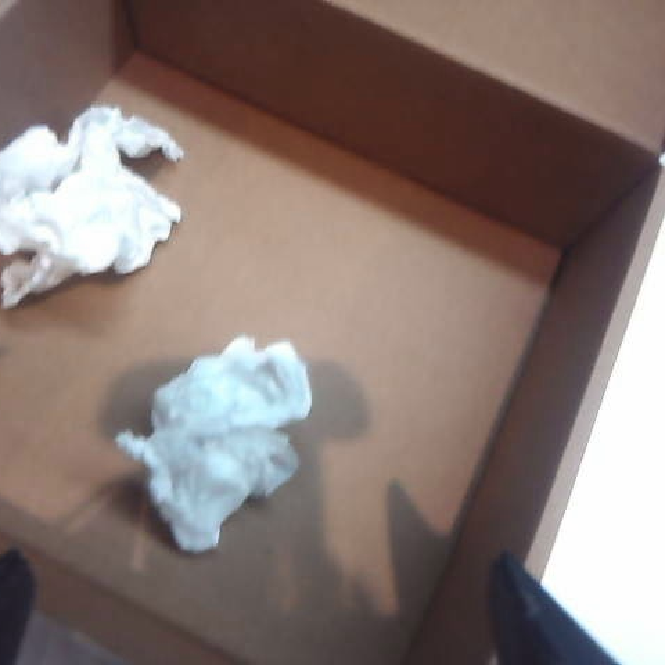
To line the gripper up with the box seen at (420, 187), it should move 4.5 centimeters to the right and 0.1 centimeters up.
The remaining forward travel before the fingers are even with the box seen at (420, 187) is 17.8 centimeters.
